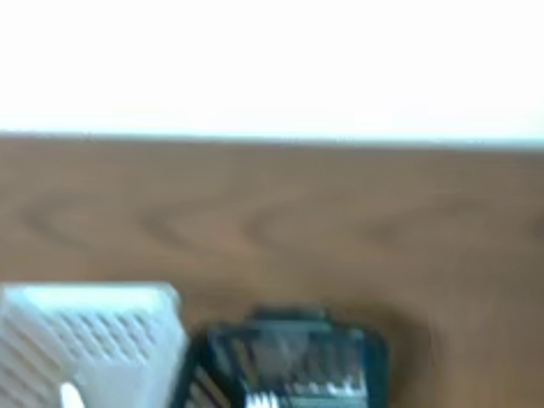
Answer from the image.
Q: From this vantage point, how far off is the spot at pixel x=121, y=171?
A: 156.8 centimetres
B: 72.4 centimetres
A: B
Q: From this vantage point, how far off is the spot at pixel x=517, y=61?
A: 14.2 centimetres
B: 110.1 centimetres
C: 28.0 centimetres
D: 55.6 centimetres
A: D
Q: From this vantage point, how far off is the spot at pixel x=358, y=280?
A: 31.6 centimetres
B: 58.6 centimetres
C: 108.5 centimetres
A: B
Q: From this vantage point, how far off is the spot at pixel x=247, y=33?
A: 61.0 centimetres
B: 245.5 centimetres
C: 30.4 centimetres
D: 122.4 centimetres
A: A
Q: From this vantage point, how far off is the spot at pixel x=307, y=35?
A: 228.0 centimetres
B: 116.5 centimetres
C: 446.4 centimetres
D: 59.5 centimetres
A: D
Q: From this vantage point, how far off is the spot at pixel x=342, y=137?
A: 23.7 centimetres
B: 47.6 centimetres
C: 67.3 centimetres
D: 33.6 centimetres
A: C
